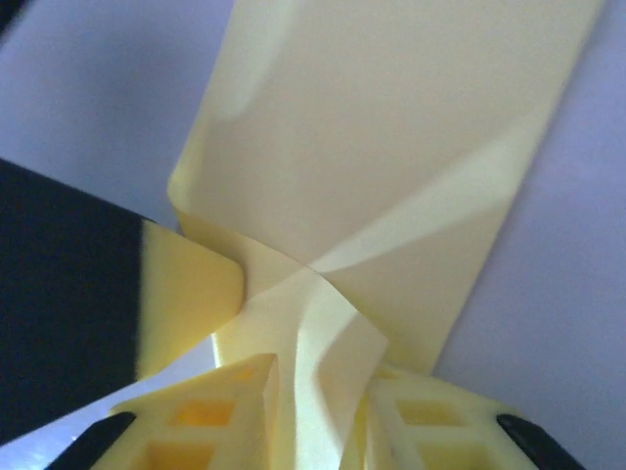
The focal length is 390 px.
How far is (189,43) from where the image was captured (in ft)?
0.43

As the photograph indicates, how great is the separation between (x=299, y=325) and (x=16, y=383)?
0.07 m

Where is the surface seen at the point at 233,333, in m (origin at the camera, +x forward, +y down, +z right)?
(0.121, 0.031, -0.024)

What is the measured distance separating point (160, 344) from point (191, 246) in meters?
0.02

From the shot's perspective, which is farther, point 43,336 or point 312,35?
point 312,35

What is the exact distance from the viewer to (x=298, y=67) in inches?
4.44

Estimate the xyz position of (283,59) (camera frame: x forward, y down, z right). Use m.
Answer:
(0.115, -0.053, -0.008)

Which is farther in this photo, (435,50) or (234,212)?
(234,212)

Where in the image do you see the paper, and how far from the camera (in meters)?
(391,147), 0.100 meters

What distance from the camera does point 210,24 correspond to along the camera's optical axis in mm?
128

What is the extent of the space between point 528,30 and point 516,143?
0.03 metres

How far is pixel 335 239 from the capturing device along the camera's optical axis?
0.353ft

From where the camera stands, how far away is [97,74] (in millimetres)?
154

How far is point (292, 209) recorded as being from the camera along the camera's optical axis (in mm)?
113

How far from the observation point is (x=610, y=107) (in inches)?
3.16

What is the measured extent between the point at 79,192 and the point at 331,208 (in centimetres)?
6.1

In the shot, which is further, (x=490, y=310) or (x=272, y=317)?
(x=272, y=317)

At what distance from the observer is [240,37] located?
0.12m
